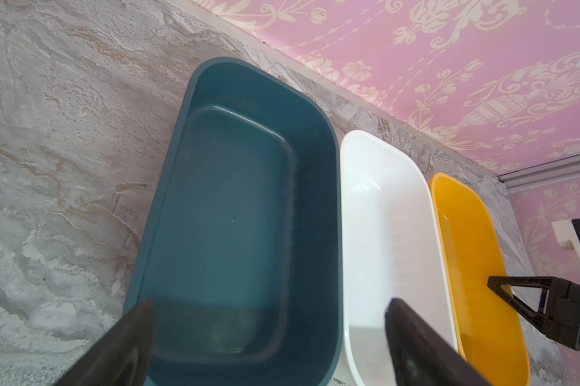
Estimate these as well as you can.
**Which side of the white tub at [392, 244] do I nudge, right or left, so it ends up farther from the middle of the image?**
left

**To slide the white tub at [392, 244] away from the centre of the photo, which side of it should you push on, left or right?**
left

